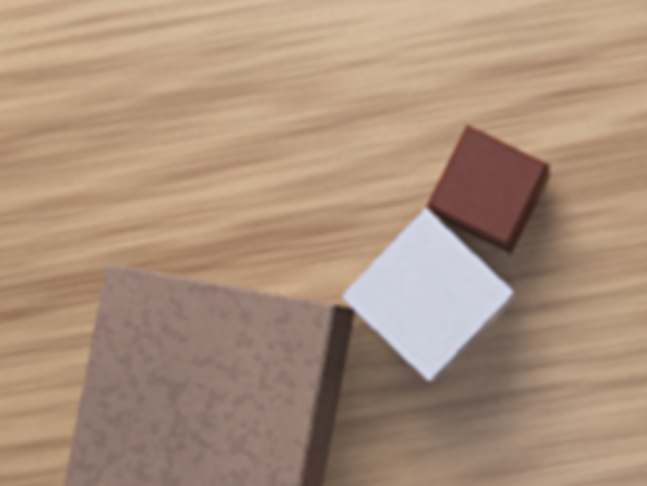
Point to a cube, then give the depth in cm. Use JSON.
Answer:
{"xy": [489, 190], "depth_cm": 27.4}

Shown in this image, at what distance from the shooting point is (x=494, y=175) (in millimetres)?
274

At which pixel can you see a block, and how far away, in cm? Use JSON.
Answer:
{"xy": [429, 295], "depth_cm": 26.9}

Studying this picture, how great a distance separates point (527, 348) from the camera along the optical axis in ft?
0.956

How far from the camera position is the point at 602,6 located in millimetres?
295

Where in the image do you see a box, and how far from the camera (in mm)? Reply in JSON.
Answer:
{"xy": [200, 446], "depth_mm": 275}

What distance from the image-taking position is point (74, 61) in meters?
0.323

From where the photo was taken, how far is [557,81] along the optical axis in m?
0.296

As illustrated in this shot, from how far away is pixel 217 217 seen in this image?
311 mm

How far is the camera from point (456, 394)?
11.58 inches
